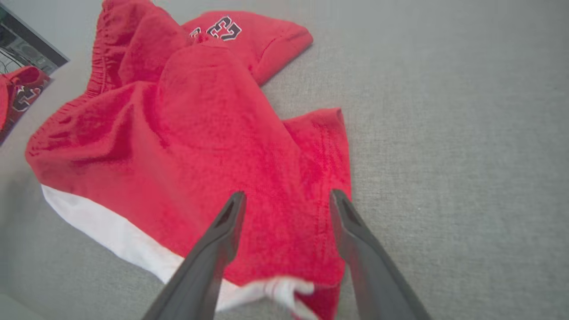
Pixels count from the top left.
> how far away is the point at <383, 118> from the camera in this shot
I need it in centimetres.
About 14.2 centimetres.
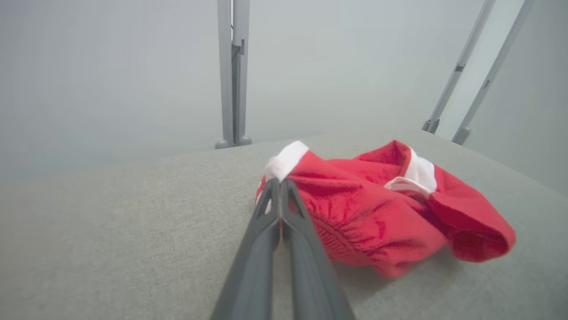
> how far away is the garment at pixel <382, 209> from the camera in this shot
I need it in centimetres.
About 14.1 centimetres.
